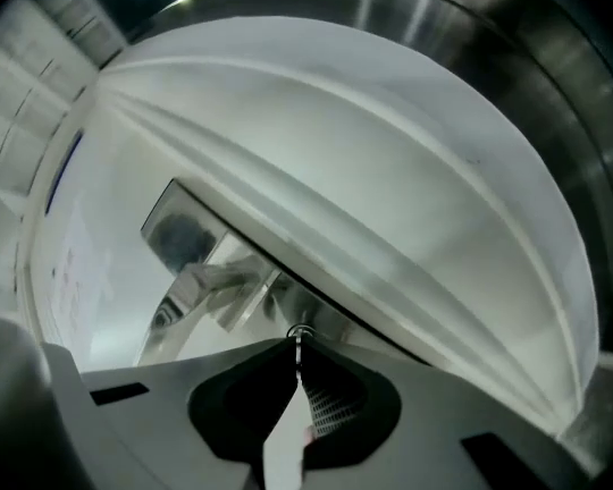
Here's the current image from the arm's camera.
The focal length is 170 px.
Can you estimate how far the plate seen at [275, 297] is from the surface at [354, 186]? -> 92 mm
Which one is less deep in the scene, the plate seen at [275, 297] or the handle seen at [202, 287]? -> the handle
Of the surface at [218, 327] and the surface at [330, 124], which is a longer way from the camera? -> the surface at [218, 327]
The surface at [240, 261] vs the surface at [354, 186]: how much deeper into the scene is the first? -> 24 mm
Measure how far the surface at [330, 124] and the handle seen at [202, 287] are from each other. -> 122 mm
